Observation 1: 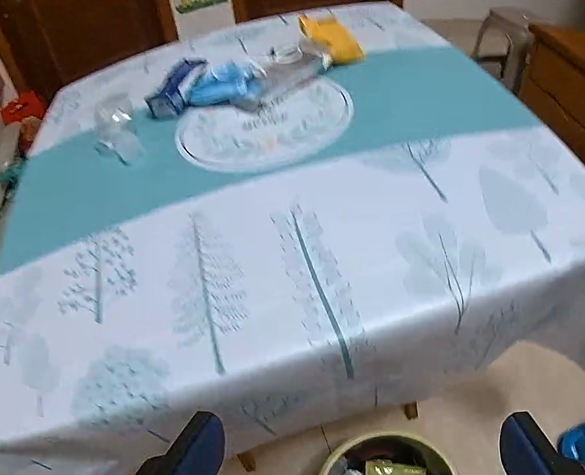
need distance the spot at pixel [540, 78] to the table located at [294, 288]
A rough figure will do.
Estimated: 1.39 m.
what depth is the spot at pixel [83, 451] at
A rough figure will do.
That's 0.28 m.
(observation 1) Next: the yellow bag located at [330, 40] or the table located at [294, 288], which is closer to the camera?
The table is closest.
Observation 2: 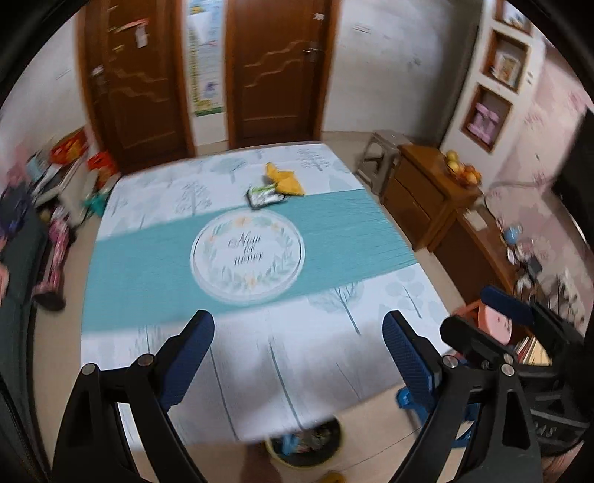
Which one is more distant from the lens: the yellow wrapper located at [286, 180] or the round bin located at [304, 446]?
The round bin is farther.
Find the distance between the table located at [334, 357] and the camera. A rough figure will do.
Somewhere near 0.29 m.
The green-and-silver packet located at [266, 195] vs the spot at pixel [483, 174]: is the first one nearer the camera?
yes
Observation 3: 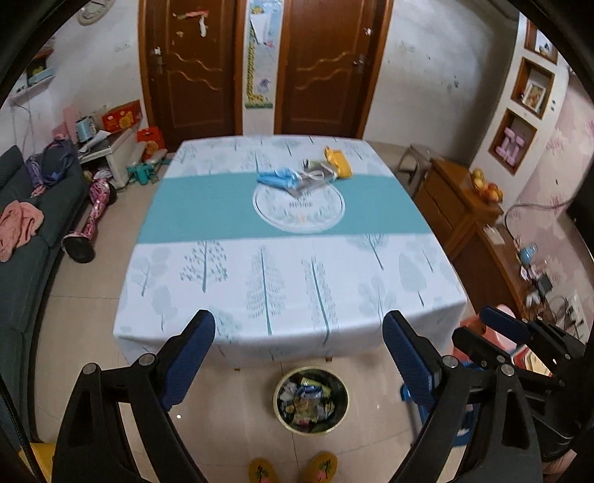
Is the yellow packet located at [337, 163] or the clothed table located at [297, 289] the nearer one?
It's the clothed table.
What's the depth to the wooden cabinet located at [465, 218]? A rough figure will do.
Looks like 1.03 m.
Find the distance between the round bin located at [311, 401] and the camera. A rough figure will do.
About 0.66 m from the camera.
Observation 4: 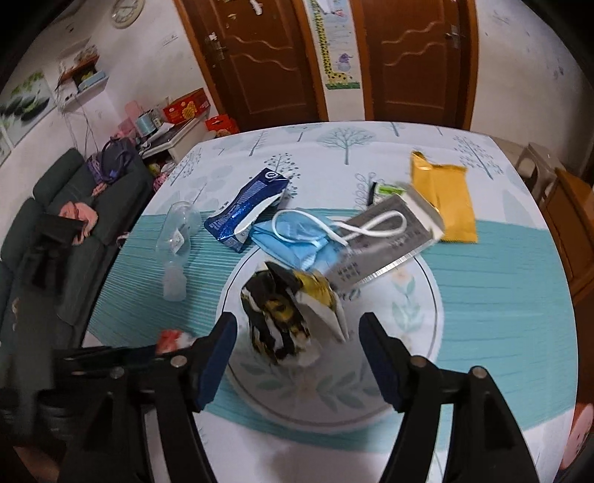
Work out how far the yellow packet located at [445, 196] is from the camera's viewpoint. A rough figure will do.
Somewhere near 0.17 m.
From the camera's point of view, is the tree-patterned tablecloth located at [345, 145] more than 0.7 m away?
no
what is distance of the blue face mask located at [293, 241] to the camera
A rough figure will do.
Looks like 0.18 m.
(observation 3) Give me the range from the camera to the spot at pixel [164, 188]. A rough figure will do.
The depth is 0.48 m.
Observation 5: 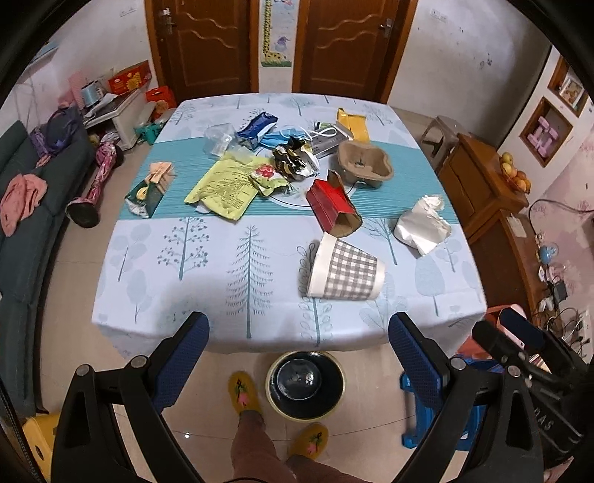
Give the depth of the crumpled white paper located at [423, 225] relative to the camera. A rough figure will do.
0.29 m, roughly.
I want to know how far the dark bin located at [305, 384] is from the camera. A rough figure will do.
Around 0.78 m.
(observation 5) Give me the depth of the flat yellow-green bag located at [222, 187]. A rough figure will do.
0.33 m.
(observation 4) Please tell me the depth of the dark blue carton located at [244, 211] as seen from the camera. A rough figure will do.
Approximately 0.21 m.
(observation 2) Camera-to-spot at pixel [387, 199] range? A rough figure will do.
I'd estimate 1.48 m.
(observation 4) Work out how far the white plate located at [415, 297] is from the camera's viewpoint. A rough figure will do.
I'd say 0.17 m.
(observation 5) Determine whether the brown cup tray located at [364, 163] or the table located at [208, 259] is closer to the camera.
Looks like the table.
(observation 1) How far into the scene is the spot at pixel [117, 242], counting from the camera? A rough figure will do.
0.35 m from the camera.
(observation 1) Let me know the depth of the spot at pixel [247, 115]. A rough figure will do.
Depth: 0.45 m.
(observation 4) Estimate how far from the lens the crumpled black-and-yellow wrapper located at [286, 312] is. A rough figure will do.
The depth is 0.14 m.
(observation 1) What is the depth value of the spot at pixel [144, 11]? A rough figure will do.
Close to 1.80 m.
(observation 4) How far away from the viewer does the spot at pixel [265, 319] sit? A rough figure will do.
It's 0.15 m away.
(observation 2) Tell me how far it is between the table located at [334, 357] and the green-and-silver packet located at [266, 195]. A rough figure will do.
Just about 0.33 m.
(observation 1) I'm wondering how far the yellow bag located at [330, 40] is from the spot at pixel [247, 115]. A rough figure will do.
0.16 m or so.
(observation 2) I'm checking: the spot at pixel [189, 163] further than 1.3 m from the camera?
no
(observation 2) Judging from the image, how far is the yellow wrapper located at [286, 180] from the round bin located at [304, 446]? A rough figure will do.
approx 0.81 m
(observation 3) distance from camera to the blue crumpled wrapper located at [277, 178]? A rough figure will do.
That's 0.49 m.
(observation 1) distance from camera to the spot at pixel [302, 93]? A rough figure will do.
Around 0.47 m.
